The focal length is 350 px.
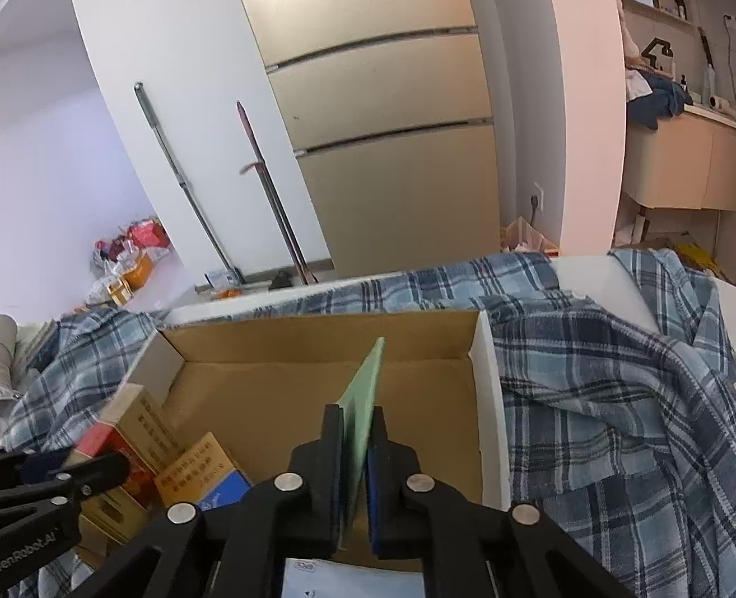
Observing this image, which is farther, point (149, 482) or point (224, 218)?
point (224, 218)

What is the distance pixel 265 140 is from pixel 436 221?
0.82 m

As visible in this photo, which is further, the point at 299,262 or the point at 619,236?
the point at 619,236

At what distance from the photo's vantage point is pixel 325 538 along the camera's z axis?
0.198ft

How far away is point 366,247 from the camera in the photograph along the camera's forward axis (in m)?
1.03

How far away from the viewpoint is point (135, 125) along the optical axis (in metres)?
1.17

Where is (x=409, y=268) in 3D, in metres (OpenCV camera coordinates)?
(0.130, -0.096, 1.065)

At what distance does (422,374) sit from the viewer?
0.21 metres

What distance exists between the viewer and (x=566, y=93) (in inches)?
28.89

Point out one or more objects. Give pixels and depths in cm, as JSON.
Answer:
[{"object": "green sheet", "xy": [364, 394], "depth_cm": 10.8}]

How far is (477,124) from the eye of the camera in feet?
2.51

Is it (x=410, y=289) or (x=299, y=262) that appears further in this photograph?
(x=299, y=262)

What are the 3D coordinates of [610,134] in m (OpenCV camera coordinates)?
(0.757, -0.526, 0.784)

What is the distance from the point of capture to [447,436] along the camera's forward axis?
17.5cm

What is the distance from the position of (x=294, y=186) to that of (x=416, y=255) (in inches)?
27.67

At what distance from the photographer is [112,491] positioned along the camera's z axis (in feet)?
0.42

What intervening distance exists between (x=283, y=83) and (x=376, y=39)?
0.25m

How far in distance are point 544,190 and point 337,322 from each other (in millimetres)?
1181
